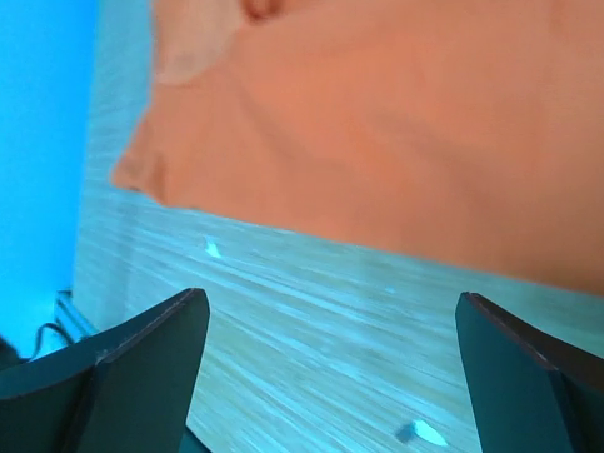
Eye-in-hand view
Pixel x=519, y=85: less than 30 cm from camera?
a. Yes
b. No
a. Yes
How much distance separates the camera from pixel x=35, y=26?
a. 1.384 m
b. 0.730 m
b. 0.730 m
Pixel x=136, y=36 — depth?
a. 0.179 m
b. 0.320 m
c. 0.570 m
c. 0.570 m
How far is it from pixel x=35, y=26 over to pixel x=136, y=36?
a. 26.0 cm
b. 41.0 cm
a. 26.0 cm
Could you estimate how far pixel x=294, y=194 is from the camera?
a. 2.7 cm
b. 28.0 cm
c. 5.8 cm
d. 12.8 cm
b. 28.0 cm
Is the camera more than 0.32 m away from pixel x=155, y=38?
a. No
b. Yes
b. Yes
